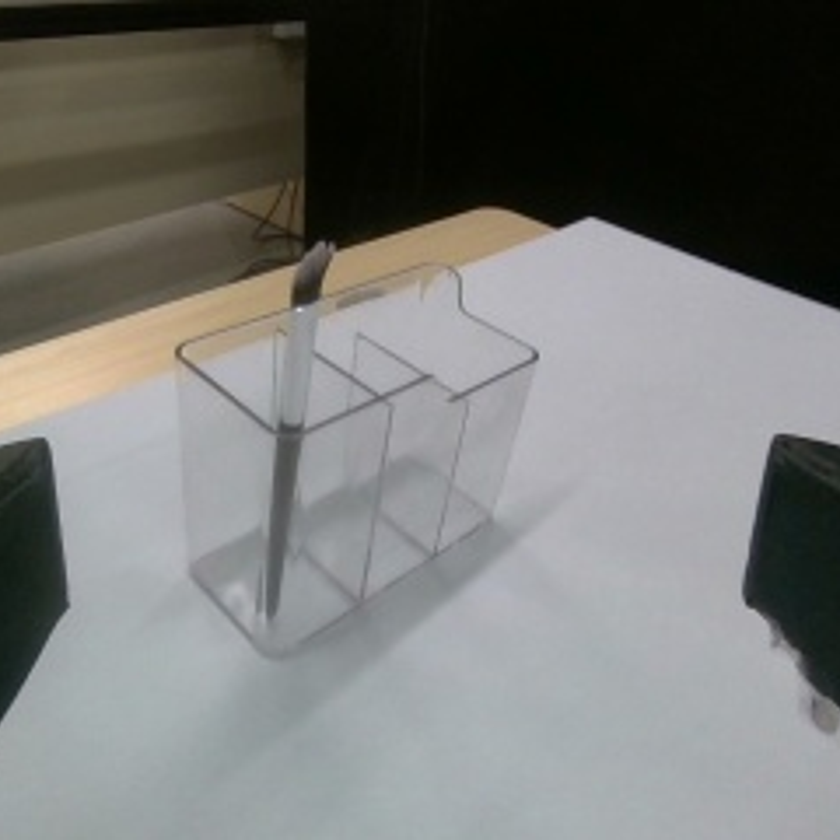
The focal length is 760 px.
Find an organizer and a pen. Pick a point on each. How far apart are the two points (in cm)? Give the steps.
Organizer: at (411, 460), depth ≈ 25.9 cm
Pen: at (313, 264), depth ≈ 17.6 cm
Offset across the image ≈ 5.9 cm
Depth offset = 25.9 - 17.6 = 8.3 cm
Distance = √(offset across the image² + depth offset²) = √(5.9² + 8.3²) = 10.2 cm
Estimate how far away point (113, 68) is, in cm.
142.9
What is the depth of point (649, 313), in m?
0.515
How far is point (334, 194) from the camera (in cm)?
147.4
